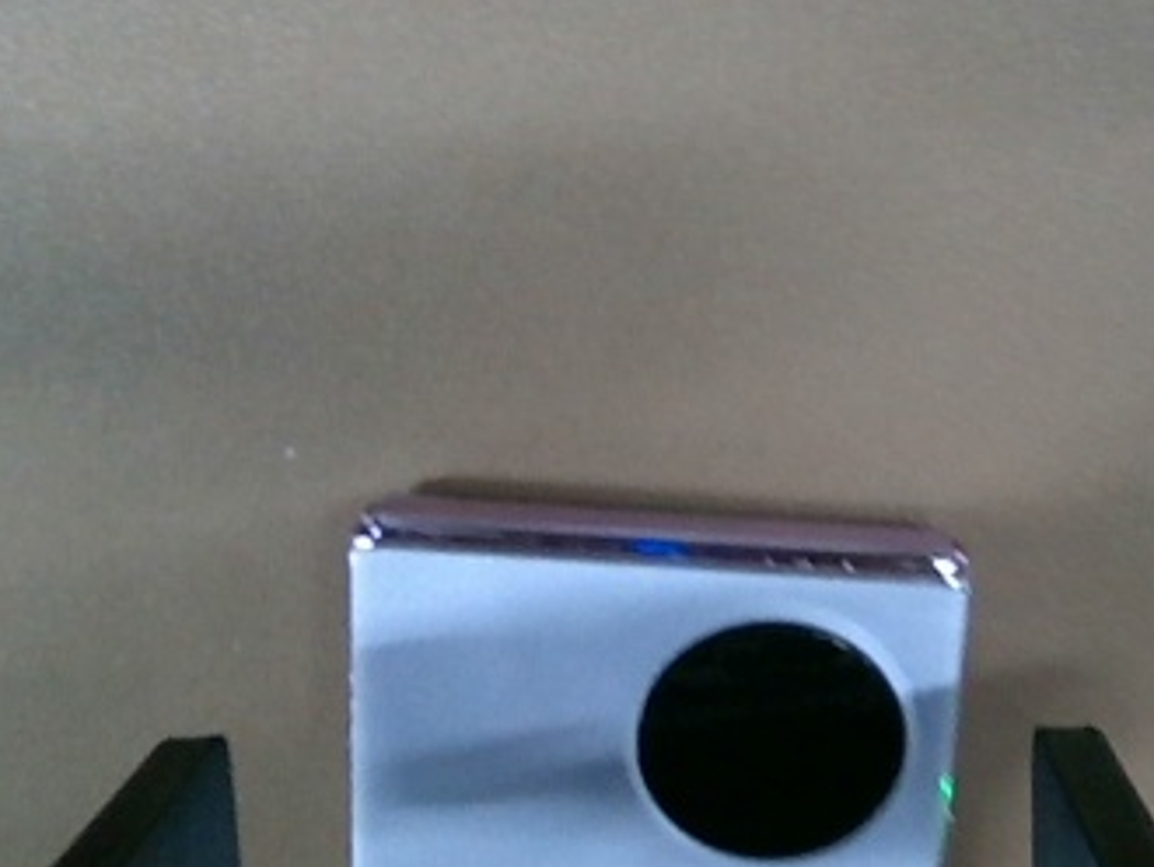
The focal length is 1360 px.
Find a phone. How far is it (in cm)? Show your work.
Position in the image: (659, 732)
Edges: (351, 797), (949, 797)
Size in pixels = 949 - 351 = 598 px
Actual size ≈ 7.1 cm
Depth = focal length × actual size / size in pixels = 1360 × 7.1 / 598 = 16.1 cm
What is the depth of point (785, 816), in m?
0.160
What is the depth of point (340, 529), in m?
0.173
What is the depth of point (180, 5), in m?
0.160
